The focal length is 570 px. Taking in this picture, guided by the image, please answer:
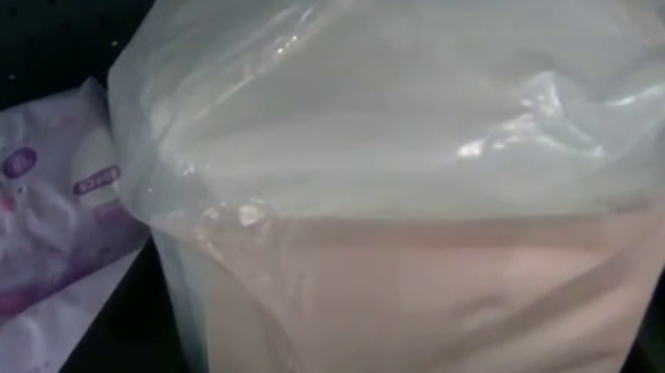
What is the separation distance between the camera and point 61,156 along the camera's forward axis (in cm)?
30.9

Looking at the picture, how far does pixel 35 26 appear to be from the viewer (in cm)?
39.0

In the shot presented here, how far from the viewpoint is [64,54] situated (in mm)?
412

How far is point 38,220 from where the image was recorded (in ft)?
0.963

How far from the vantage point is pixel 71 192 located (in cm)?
30.0

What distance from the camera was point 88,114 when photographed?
0.324 m

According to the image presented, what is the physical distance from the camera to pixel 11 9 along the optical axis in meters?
0.381

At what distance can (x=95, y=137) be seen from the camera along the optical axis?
1.034 ft

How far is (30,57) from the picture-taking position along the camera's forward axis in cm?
40.2
